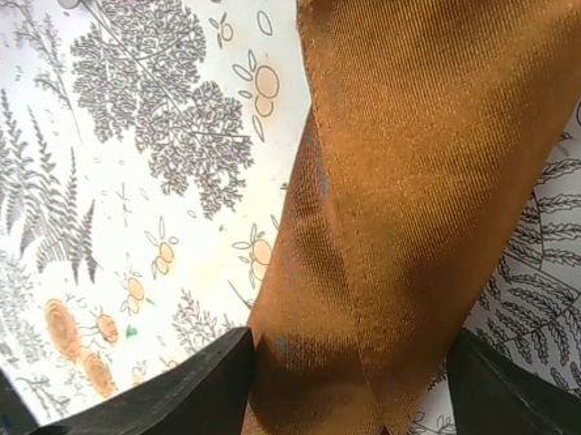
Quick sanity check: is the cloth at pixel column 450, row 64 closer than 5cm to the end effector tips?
Nope.
